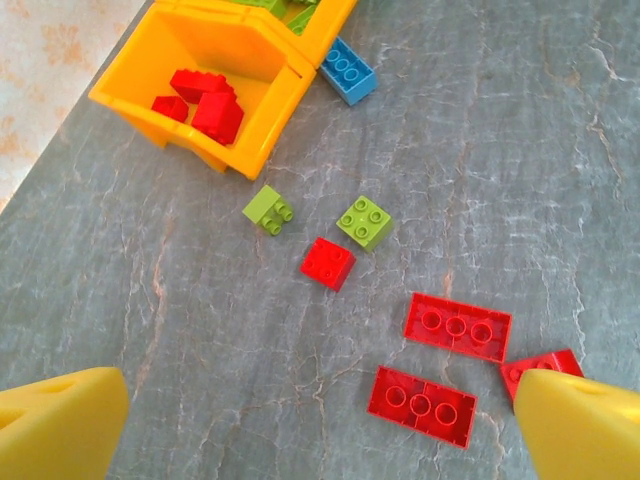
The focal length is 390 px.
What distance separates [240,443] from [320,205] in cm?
20.2

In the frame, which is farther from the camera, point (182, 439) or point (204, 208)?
point (204, 208)

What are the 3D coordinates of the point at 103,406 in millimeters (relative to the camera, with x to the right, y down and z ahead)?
(-46, 36, 85)

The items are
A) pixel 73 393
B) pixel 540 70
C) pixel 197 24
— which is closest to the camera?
pixel 73 393

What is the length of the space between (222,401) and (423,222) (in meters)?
0.215

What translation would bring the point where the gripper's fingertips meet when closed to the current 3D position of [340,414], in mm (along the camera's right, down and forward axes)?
(17, 91, 191)

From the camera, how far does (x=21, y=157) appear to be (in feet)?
1.634

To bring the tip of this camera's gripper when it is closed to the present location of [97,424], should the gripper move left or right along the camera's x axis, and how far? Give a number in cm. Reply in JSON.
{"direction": "left", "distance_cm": 4.8}

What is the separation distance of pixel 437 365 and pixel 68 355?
1.123ft

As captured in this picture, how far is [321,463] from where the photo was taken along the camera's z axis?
0.277 meters

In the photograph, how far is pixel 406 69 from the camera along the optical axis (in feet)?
1.197

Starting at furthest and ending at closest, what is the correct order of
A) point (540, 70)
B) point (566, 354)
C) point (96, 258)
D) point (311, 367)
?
point (96, 258)
point (540, 70)
point (311, 367)
point (566, 354)

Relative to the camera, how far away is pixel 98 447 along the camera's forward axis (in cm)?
8.4

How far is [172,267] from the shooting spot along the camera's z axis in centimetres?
37.4

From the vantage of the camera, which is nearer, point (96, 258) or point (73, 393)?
point (73, 393)

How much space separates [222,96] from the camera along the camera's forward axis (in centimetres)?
37.7

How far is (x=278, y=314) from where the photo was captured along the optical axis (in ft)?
1.065

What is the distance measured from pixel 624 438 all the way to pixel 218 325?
30.9cm

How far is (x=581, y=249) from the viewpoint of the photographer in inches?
10.65

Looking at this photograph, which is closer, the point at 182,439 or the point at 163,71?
the point at 182,439

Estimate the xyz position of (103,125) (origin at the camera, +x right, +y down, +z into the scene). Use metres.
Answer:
(-0.259, -0.141, 0.477)

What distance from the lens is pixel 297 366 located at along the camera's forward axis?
30.5cm

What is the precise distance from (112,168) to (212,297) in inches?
8.52

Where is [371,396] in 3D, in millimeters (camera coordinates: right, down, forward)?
(37, 102, 258)

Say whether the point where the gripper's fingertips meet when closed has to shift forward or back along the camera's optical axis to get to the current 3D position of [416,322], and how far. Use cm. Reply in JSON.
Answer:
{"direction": "forward", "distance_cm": 17.7}

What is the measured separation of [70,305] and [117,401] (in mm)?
370

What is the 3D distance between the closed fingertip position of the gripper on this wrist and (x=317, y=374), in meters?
0.215
